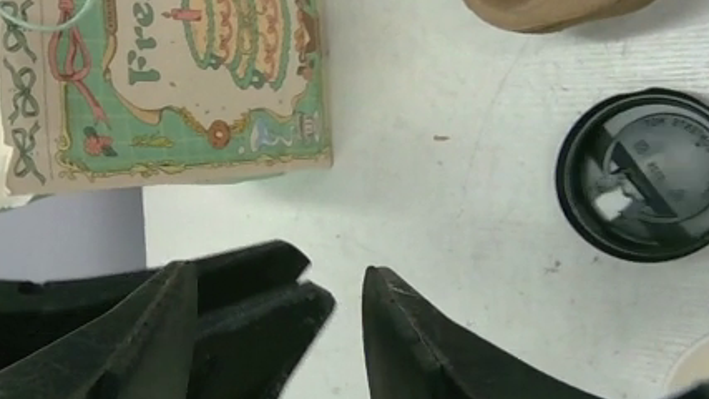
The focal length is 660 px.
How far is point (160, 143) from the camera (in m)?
0.409
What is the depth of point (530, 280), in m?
0.412
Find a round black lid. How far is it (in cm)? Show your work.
Position in the image: (651, 165)
Edges: (651, 90), (651, 261)
Apparent size = 261 - 90 = 171 px
True size: about 9.1 cm
Distance from the camera = focal length * true size / apparent size = 660 * 9.1 / 171 = 35.1 cm
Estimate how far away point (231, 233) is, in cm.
62.9
